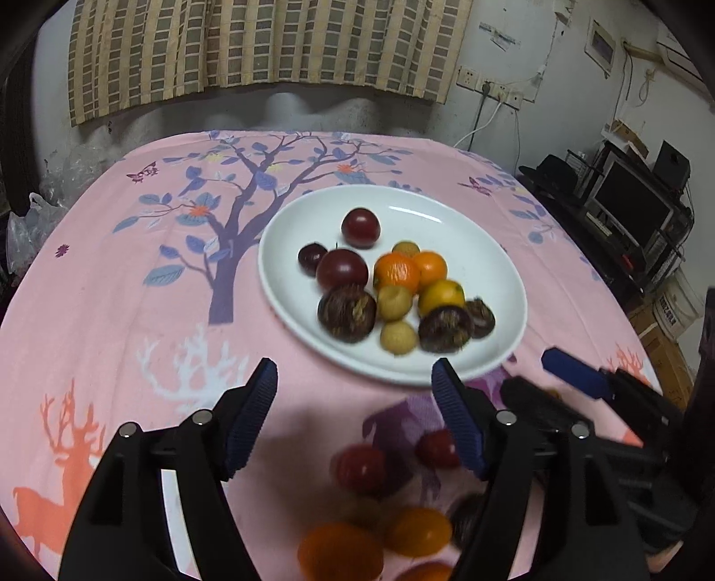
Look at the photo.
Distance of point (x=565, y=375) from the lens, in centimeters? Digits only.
13.6
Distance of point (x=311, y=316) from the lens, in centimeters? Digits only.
21.1
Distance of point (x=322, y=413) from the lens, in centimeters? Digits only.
16.9
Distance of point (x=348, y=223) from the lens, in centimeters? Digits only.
25.9
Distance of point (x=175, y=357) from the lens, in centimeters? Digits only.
17.4
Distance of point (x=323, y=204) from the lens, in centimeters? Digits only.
29.5
